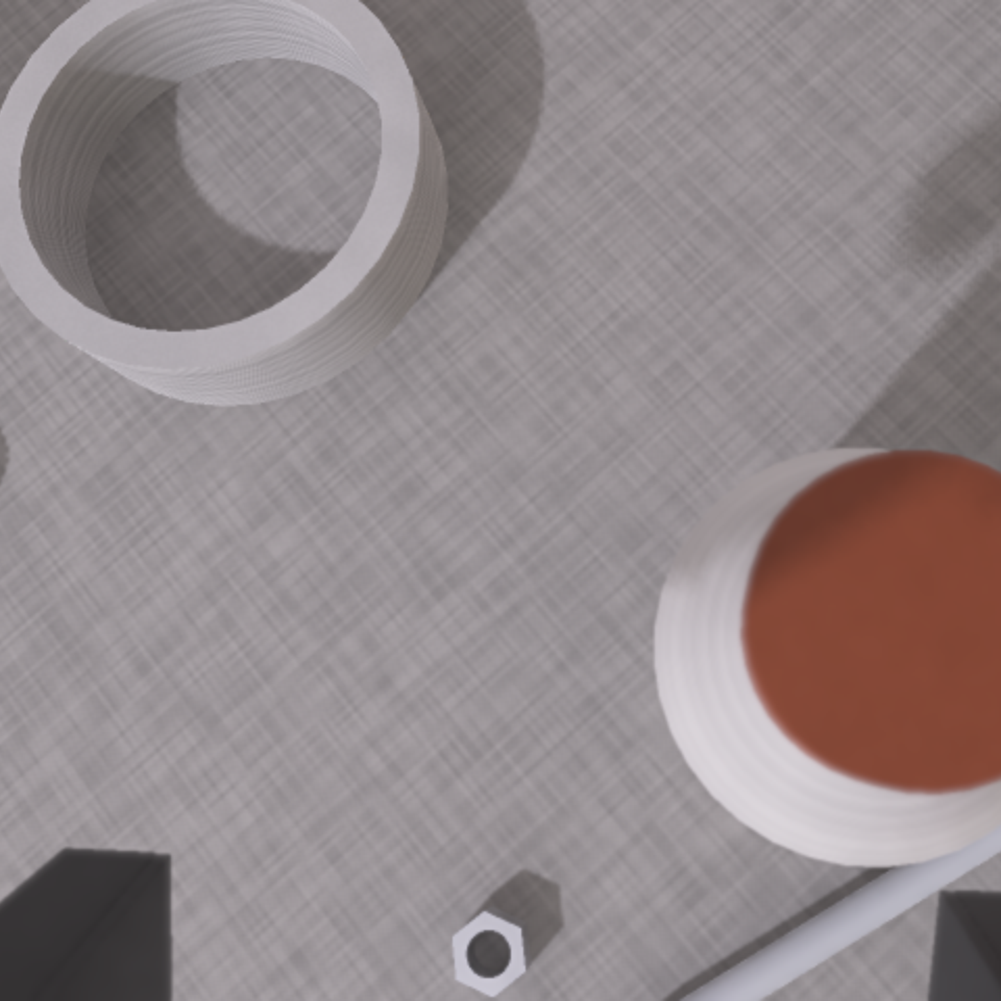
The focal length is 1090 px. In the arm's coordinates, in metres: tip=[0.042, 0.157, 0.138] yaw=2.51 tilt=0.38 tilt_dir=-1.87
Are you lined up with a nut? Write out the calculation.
Nut: pixel (470, 962)
Going straight down, the gripper lands at: (631, 841)
Offset right in the image ≈ -0.028 m
Offset up in the image ≈ -0.022 m
Image right, in the arm's axes = (cos(yaw), sin(yaw)) = (cos(2.51), sin(2.51)) = (-0.807, 0.590)
Image up, in the arm's axes = (-sin(yaw), cos(yaw)) = (-0.590, -0.807)
Move = offset right × image right + offset up × image up = -0.028 × (-0.807, 0.590) + (-0.022) × (-0.590, -0.807) = (0.036, 0.001) m
Goal = tip + move = (0.042, 0.157) + (0.036, 0.001) = (0.078, 0.158) m
Distance to move = √(0.036² + 0.001²) = 0.036 m
Lined up (within 0.02 m)? 0.036 ≥ 0.02, so no
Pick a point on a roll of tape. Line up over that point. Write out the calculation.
Roll of tape: pixel (101, 101)
Going straight down, the gripper lands at: (631, 841)
Offset right in the image ≈ -0.123 m
Offset up in the image ≈ 0.151 m
Image right, in the arm's axes = (cos(yaw), sin(yaw)) = (cos(2.51), sin(2.51)) = (-0.807, 0.590)
Image up, in the arm's axes = (-sin(yaw), cos(yaw)) = (-0.590, -0.807)
Move = offset right × image right + offset up × image up = -0.123 × (-0.807, 0.590) + 0.151 × (-0.590, -0.807) = (0.010, -0.194) m
Goal = tip + move = (0.042, 0.157) + (0.010, -0.194) = (0.052, -0.037) m
Distance to move = √(0.010² + (-0.194)²) = 0.194 m
Lined up already (within 0.02 m)? 0.194 ≥ 0.02, so no
